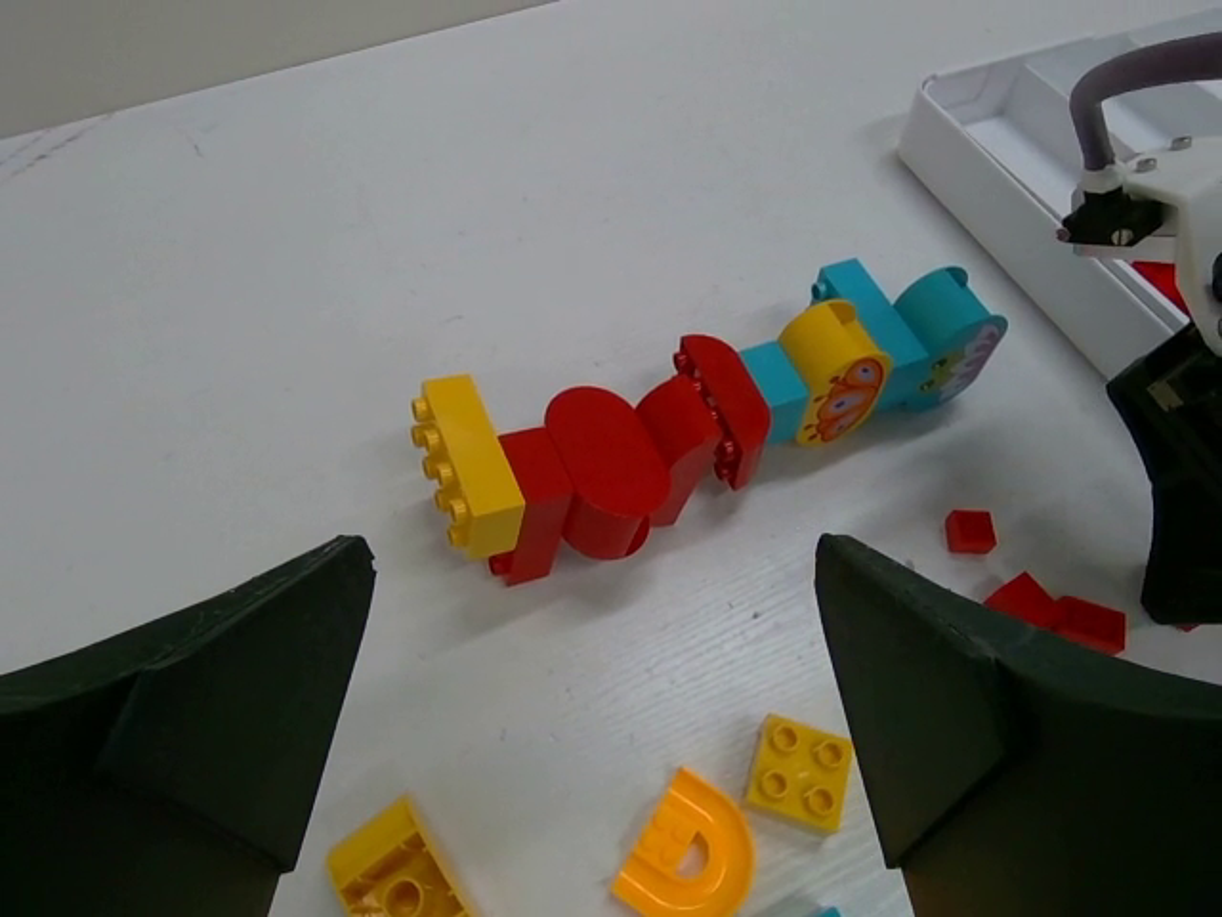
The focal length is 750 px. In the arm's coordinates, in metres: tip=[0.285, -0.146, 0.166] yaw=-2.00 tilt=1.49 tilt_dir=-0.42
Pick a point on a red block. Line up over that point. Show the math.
Red block: pixel (545, 486)
Spot straight below the gripper: (608, 747)
Offset right in the image ≈ -0.021 m
Offset up in the image ≈ 0.074 m
Image right, in the arm's axes = (cos(yaw), sin(yaw)) = (cos(-2.00), sin(-2.00)) = (-0.416, -0.909)
Image up, in the arm's axes = (-sin(yaw), cos(yaw)) = (0.909, -0.416)
Move = offset right × image right + offset up × image up = -0.021 × (-0.416, -0.909) + 0.074 × (0.909, -0.416) = (0.076, -0.012) m
New position = tip + move = (0.285, -0.146) + (0.076, -0.012) = (0.361, -0.158) m
Distance to move = √(0.076² + (-0.012)²) = 0.077 m
Lined up to begin with (within 0.02 m)? 0.077 ≥ 0.02, so no
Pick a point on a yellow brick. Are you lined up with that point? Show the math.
Yellow brick: pixel (464, 457)
Spot straight below the gripper: (608, 747)
Offset right in the image ≈ -0.050 m
Offset up in the image ≈ 0.082 m
Image right, in the arm's axes = (cos(yaw), sin(yaw)) = (cos(-2.00), sin(-2.00)) = (-0.416, -0.909)
Image up, in the arm's axes = (-sin(yaw), cos(yaw)) = (0.909, -0.416)
Move = offset right × image right + offset up × image up = -0.050 × (-0.416, -0.909) + 0.082 × (0.909, -0.416) = (0.095, 0.011) m
New position = tip + move = (0.285, -0.146) + (0.095, 0.011) = (0.380, -0.135) m
Distance to move = √(0.095² + 0.011²) = 0.096 m
Lined up (within 0.02 m)? 0.096 ≥ 0.02, so no
